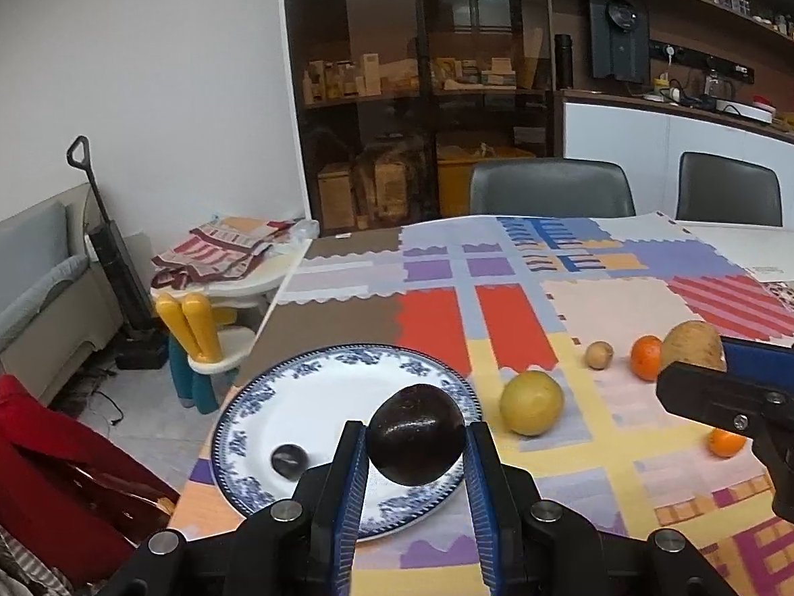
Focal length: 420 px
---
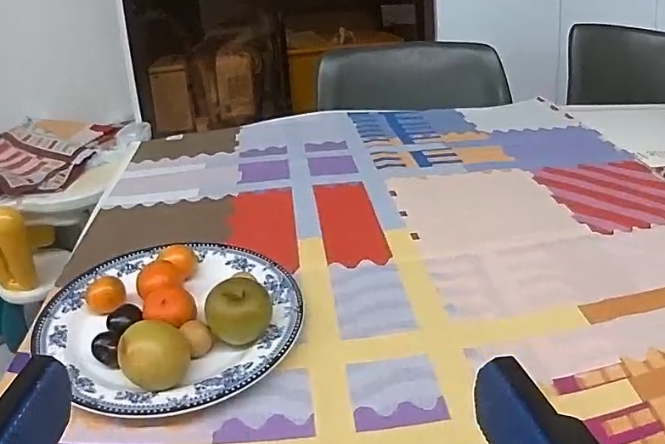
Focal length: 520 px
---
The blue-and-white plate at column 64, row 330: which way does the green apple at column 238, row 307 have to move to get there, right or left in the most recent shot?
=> Left.
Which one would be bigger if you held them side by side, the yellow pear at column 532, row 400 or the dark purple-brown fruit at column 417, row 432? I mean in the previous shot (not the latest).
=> The yellow pear.
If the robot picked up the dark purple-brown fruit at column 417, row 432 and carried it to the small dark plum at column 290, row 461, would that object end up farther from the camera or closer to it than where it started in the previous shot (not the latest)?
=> Farther.
